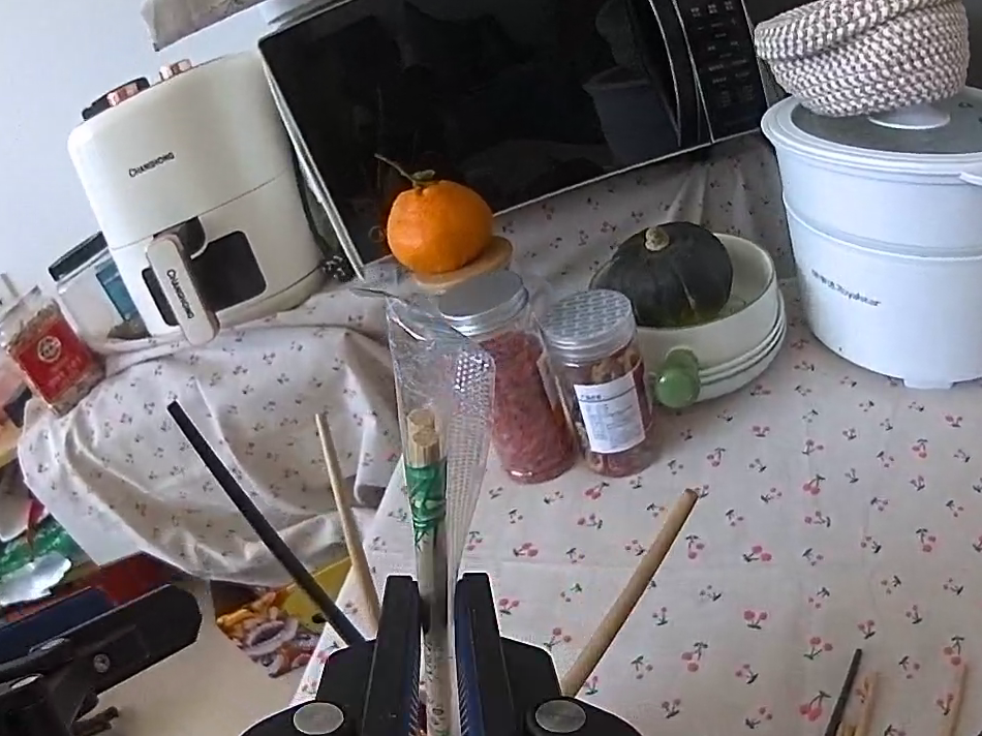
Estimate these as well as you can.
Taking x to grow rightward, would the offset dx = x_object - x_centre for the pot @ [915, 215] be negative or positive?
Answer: positive
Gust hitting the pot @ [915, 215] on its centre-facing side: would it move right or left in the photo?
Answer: right
